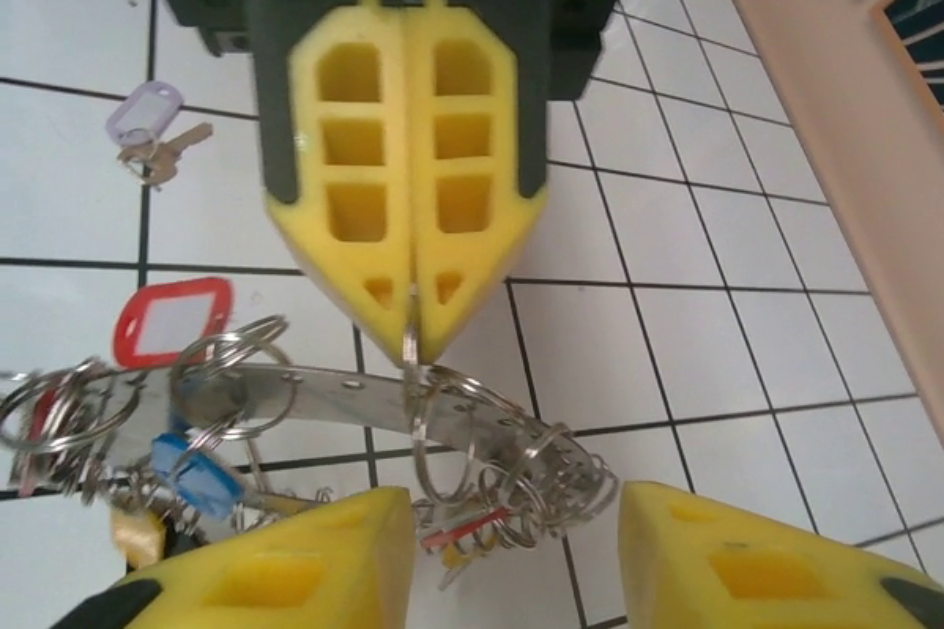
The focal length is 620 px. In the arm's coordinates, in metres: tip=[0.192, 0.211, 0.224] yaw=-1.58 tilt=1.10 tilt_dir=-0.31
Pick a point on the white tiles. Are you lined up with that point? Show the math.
White tiles: at (709, 298)
Where the gripper would land if lowered vertically: (261, 617)
Gap right in the image ≈ 0.287 m
Gap up in the image ≈ 0.222 m
Image right, in the arm's axes = (cos(yaw), sin(yaw)) = (cos(-1.58), sin(-1.58)) = (-0.009, -1.000)
Image up, in the arm's axes = (-sin(yaw), cos(yaw)) = (1.000, -0.009)
Move = gap right * image right + gap up * image up = 0.287 * (-0.009, -1.000) + 0.222 * (1.000, -0.009) = (0.219, -0.289) m
Goal = tip + move = (0.192, 0.211) + (0.219, -0.289) = (0.411, -0.078) m
Length of the move = sqrt(0.219^2 + (-0.289)^2) = 0.363 m
Lined up (within 0.02 m)? 0.363 >= 0.02, so no
